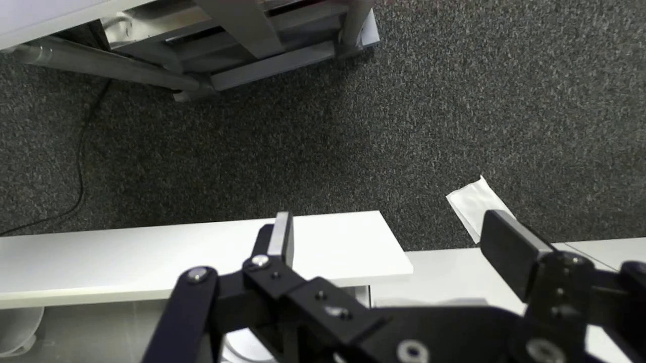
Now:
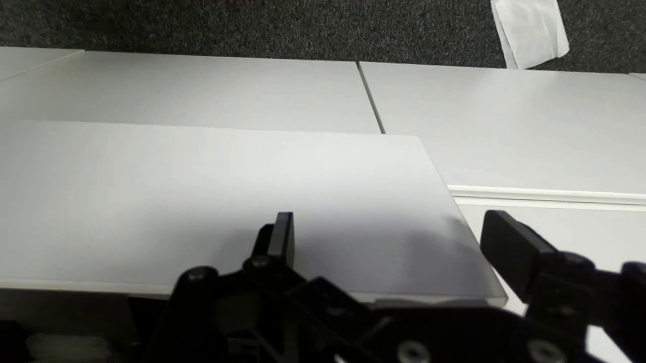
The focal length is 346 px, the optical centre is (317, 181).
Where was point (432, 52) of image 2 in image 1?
[411, 234]
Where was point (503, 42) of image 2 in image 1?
[464, 222]
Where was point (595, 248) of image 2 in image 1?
out of view
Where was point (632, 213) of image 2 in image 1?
out of view
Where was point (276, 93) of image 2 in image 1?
hidden
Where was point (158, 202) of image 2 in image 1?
out of view
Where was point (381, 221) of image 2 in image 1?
out of view
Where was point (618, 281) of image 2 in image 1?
on the gripper
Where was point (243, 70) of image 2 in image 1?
hidden
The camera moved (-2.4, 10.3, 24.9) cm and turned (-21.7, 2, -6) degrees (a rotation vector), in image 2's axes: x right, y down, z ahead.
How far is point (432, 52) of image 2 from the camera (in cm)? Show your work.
In image 1: (411, 234)
Lens distortion: small
Without the rotation = (411, 234) rotated by (21.7, -2, 6) degrees = (400, 111)
Shift in y = 111 - 52 = 59 px
Pixels from centre = 111 - 181 = -70 px
Depth = (focal length * move down - pixels from centre * move ahead) / shift = (346 * 10.3 - (-70) * 24.9) / 59 = (3563.8 - (-1743)) / 59 = 5306.8 / 59 = 89.9 cm
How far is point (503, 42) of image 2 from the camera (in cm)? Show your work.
In image 1: (464, 222)
Lens distortion: small
Without the rotation = (464, 222) rotated by (21.7, -2, 6) degrees = (454, 104)
Shift in y = 104 - 42 = 62 px
Pixels from centre = 104 - 181 = -77 px
Depth = (focal length * move down - pixels from centre * move ahead) / shift = (346 * 10.3 - (-77) * 24.9) / 62 = (3563.8 - (-1917.3)) / 62 = 5481.1 / 62 = 88.4 cm
